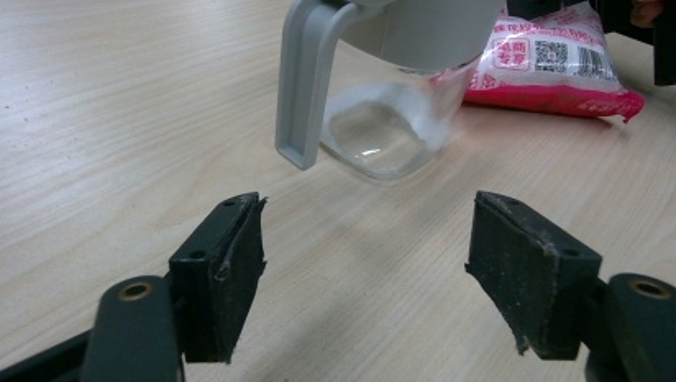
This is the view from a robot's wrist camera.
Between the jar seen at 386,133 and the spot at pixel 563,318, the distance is 170 mm.
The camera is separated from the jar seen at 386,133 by 227 mm.
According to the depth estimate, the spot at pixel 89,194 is 167 mm from the camera.
